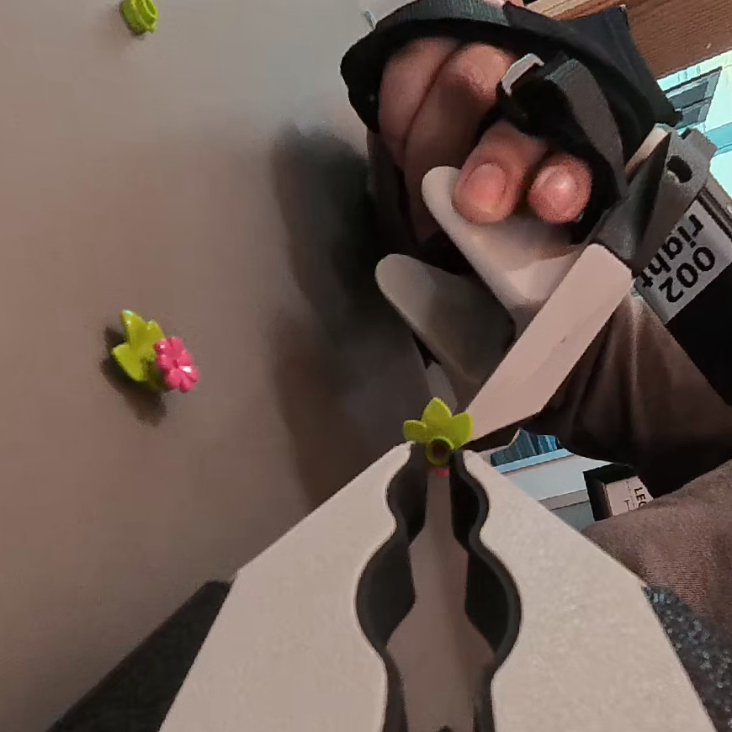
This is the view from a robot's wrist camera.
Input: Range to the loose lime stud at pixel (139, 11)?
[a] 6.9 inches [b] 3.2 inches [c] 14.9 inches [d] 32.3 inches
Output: [a] 6.9 inches
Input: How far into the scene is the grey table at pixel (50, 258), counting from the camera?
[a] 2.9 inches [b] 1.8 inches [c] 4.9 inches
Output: [c] 4.9 inches
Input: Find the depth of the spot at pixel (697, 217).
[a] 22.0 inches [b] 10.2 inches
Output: [b] 10.2 inches
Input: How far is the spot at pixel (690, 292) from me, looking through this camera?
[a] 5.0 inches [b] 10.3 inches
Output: [b] 10.3 inches
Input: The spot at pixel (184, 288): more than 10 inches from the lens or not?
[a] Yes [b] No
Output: [b] No
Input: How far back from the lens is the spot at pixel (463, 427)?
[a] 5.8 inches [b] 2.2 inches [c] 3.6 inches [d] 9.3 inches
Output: [a] 5.8 inches
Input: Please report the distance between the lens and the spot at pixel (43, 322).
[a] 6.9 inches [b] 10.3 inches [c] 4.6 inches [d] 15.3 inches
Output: [c] 4.6 inches
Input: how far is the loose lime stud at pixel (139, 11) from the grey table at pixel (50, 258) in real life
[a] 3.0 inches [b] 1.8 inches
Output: [a] 3.0 inches
